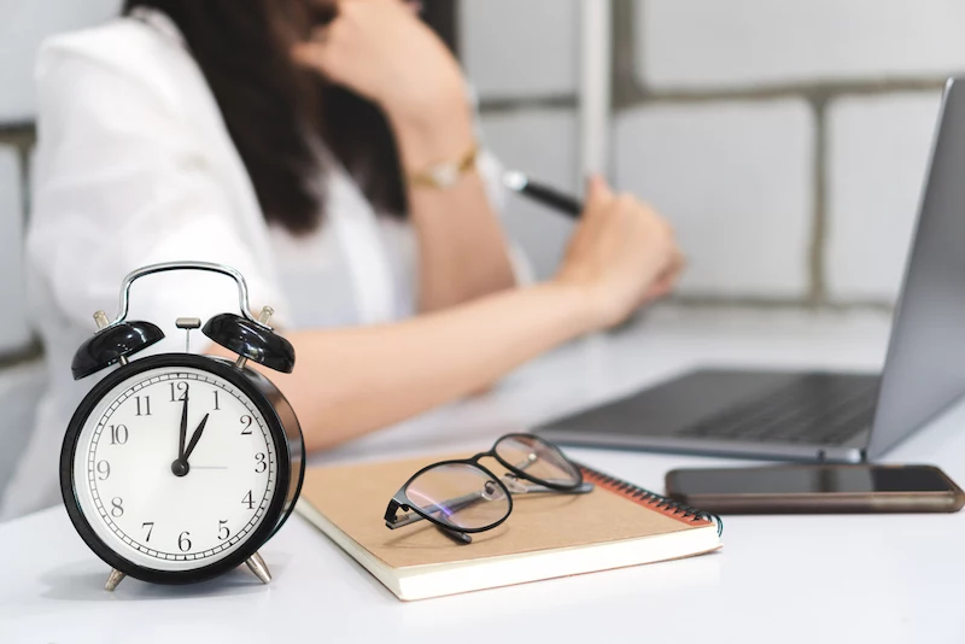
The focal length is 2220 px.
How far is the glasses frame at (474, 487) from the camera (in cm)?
95.3
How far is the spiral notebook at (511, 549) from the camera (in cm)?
95.4
